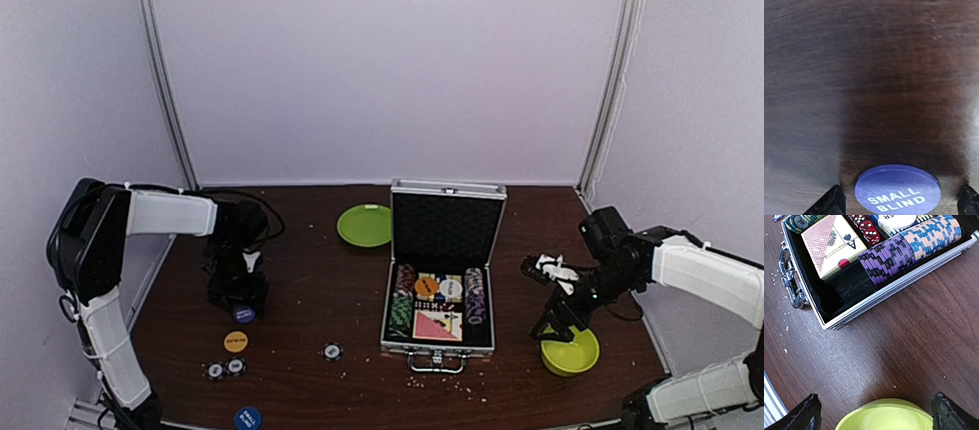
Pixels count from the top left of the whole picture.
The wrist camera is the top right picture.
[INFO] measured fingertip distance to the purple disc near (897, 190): 0.8 cm.
